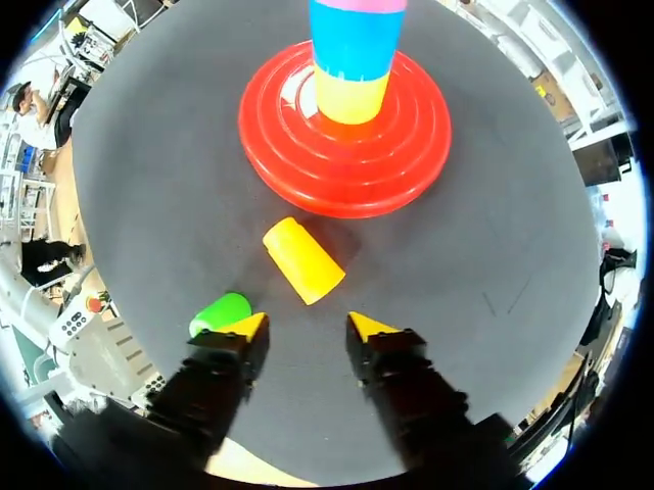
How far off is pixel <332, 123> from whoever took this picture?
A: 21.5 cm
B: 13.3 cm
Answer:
B
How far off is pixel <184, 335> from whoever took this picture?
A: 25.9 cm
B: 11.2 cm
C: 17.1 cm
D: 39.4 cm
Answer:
C
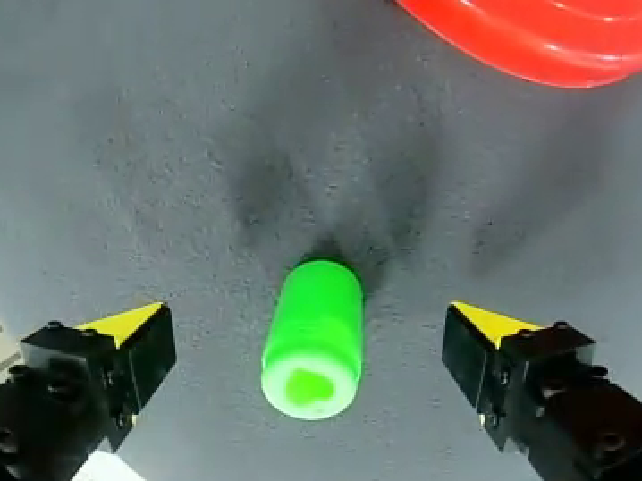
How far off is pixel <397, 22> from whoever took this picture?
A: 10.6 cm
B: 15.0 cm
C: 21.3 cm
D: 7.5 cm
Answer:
A
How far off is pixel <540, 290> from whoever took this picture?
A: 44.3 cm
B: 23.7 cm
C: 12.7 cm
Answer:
C
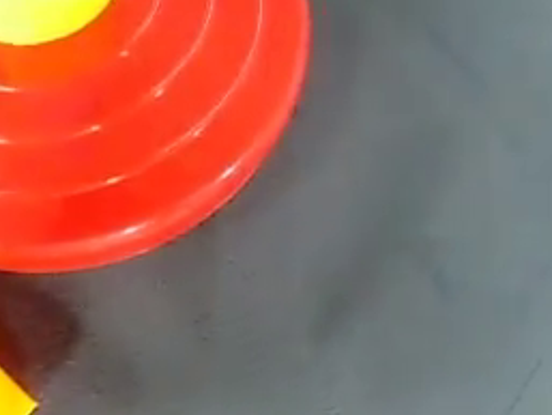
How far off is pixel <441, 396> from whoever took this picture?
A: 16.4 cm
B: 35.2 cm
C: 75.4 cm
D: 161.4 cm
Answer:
A
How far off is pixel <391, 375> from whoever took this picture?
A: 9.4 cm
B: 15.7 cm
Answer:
B
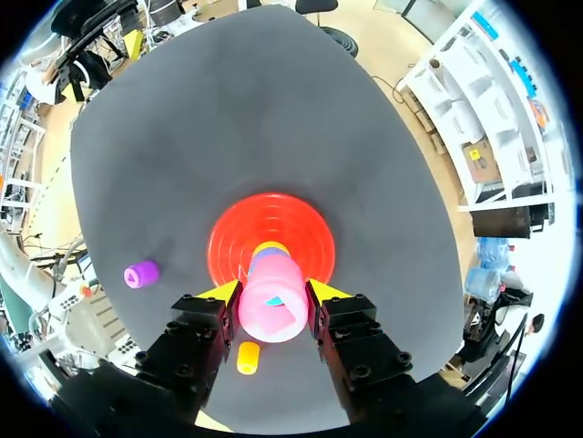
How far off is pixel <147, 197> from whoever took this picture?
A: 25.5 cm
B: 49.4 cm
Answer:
A
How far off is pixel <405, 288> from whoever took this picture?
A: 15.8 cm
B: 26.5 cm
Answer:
B
